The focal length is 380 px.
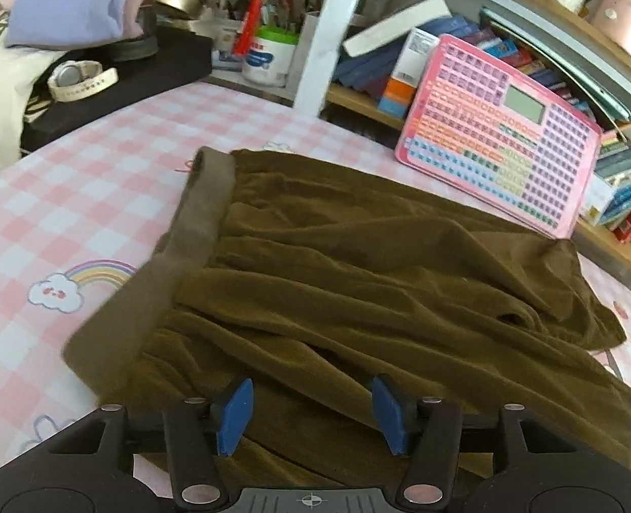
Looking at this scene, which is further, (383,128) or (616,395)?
(383,128)

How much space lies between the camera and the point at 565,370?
268 millimetres

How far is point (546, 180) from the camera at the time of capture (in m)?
0.50

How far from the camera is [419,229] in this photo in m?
0.30

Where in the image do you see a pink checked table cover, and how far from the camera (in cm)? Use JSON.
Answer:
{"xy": [8, 226], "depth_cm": 22.6}

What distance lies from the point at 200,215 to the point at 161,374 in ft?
0.41

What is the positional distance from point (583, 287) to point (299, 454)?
41.4 cm

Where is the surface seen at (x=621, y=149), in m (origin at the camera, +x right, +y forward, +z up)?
(0.539, 0.491, 0.206)

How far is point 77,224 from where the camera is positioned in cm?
25.2

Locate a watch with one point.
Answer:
(82, 82)

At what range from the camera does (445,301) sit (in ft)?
0.88

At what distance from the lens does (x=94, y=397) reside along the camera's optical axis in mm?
163

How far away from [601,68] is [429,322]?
24.03 inches

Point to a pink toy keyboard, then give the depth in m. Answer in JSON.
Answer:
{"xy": [500, 130], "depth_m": 0.490}

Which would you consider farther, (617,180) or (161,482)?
(617,180)

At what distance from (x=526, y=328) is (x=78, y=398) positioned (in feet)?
1.08

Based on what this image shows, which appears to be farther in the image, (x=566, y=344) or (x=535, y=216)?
(x=535, y=216)

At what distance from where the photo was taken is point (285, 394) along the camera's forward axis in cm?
18.1

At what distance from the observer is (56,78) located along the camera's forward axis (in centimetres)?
35.9

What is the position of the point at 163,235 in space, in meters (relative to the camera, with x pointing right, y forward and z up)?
(-0.103, 0.245, 0.015)
